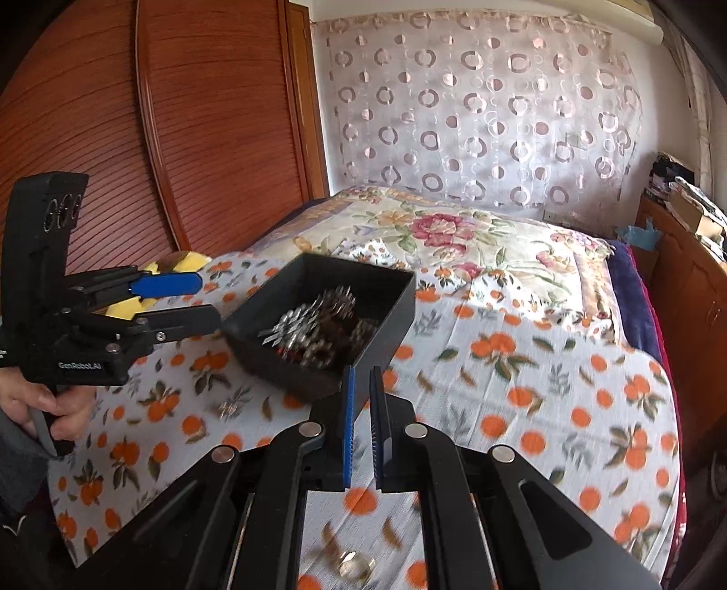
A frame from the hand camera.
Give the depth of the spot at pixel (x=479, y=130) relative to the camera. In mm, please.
1480 millimetres
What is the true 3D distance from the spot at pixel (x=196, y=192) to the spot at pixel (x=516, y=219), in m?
1.303 metres
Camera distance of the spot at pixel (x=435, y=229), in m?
1.048 metres
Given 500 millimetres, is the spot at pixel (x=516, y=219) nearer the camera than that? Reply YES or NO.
NO
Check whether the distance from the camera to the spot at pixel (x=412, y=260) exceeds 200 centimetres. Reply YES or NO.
NO
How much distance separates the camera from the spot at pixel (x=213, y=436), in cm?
19.1 centimetres
